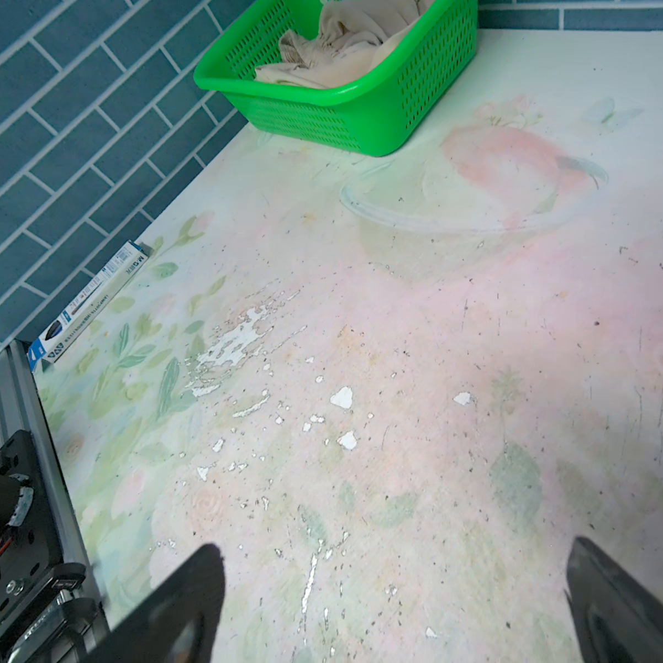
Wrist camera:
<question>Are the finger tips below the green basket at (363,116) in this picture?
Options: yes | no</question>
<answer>yes</answer>
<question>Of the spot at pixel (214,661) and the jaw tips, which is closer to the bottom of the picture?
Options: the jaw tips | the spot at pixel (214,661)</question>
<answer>the spot at pixel (214,661)</answer>
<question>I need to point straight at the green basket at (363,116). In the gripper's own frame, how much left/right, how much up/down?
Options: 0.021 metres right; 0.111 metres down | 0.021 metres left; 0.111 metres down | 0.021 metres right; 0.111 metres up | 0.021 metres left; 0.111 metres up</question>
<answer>0.021 metres left; 0.111 metres up</answer>
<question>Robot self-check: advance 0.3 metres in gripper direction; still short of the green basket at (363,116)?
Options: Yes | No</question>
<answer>Yes</answer>
